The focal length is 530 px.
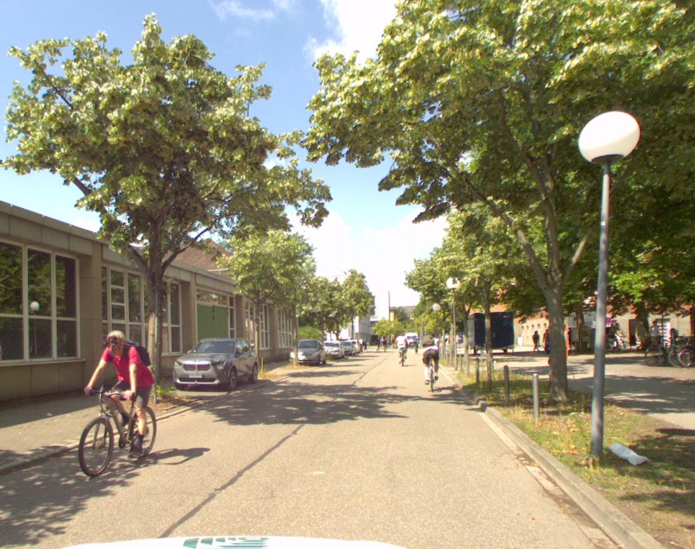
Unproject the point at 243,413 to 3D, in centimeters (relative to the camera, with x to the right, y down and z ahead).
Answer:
(-224, 291, 1086)

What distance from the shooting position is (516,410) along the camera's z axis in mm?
10585

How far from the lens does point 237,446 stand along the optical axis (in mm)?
7178

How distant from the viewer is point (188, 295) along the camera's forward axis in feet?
73.0

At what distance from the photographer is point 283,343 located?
42.1 meters

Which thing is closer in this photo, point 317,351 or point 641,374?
point 641,374

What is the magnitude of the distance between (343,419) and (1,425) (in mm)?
6452

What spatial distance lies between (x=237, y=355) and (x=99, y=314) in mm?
4638

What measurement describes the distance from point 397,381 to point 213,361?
6.93 m

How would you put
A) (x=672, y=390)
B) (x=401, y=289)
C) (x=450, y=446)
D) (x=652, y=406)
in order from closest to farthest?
(x=450, y=446)
(x=652, y=406)
(x=672, y=390)
(x=401, y=289)

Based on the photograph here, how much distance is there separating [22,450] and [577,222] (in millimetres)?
13336

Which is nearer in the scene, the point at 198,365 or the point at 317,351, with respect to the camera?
the point at 198,365

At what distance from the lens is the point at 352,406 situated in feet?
39.7

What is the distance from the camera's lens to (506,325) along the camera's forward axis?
40.5 meters

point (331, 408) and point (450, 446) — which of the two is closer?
point (450, 446)

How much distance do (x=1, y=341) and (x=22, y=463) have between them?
808cm

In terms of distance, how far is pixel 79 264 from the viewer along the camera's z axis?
14711 mm

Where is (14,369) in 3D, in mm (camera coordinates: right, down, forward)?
(-8195, 2221, 11408)

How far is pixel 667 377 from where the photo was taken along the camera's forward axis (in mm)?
17180

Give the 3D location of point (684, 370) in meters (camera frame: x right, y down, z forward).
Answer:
(10.16, 3.12, 19.47)

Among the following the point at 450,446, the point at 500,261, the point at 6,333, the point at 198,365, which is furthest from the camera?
the point at 500,261

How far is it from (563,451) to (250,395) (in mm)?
9579

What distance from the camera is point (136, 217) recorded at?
383 inches
